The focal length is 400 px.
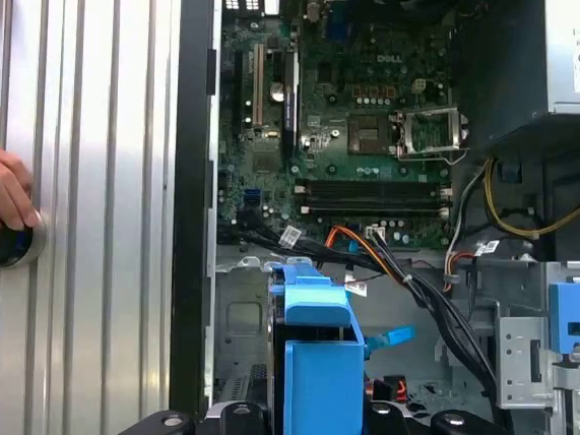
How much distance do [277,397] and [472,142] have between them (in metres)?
0.362

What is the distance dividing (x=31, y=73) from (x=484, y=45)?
46.9 centimetres

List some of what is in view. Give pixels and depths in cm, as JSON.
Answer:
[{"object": "case", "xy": [194, 182], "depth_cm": 25.8}, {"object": "drive cage", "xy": [519, 357], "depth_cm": 27.1}, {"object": "table", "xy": [98, 286], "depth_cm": 42.0}]

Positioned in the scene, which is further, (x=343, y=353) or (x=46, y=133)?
(x=46, y=133)

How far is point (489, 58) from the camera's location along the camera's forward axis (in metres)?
0.372

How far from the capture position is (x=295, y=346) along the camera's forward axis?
10.9 centimetres

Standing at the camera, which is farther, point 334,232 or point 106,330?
point 106,330

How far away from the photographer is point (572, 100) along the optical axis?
29.2cm

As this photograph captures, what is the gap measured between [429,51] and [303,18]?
5.50 inches

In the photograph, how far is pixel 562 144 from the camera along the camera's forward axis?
36.8 cm

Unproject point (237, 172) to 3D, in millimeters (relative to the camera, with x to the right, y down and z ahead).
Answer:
(-55, -47, 418)

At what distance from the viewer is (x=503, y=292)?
329 millimetres

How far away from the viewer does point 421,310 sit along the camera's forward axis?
434mm

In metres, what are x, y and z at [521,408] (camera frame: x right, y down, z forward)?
(0.155, 0.128, 0.269)

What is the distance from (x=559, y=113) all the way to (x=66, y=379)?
50.8 centimetres

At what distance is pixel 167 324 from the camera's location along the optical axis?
1.380 feet

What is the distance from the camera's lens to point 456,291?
40.2 centimetres

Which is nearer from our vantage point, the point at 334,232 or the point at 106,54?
the point at 334,232
